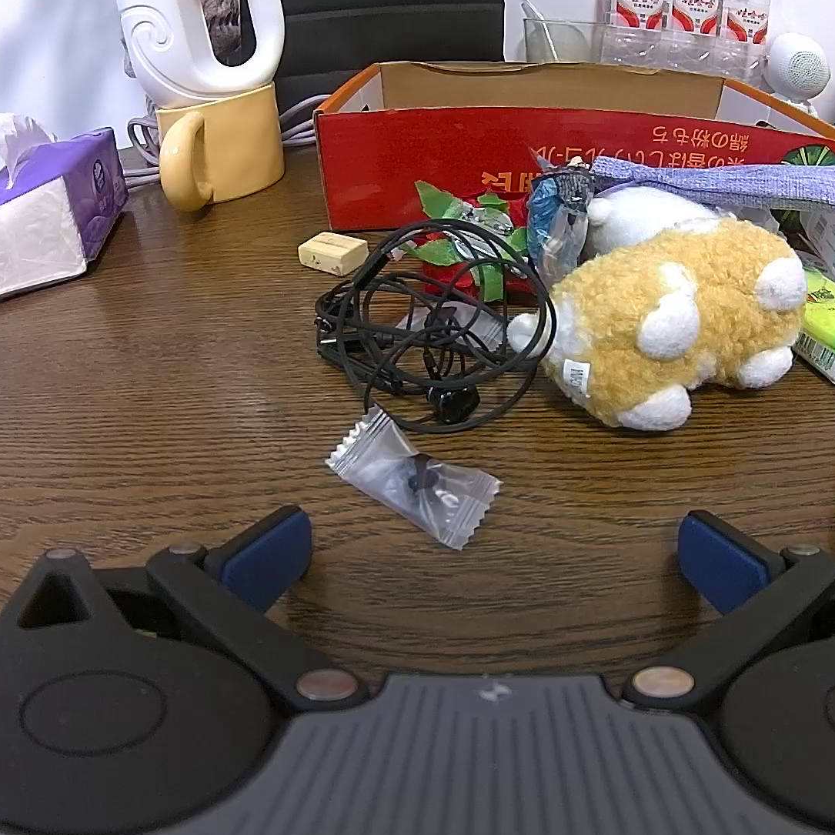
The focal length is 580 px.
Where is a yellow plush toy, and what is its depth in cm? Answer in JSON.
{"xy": [690, 306], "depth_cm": 16.5}
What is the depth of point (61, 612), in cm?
7.0
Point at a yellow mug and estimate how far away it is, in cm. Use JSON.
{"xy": [220, 149], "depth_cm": 34.4}
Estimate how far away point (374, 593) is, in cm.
14.2
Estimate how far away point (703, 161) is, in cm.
29.4
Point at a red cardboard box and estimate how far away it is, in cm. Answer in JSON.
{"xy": [463, 128], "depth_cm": 27.7}
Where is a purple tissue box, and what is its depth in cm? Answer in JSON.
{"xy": [31, 233], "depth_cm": 25.4}
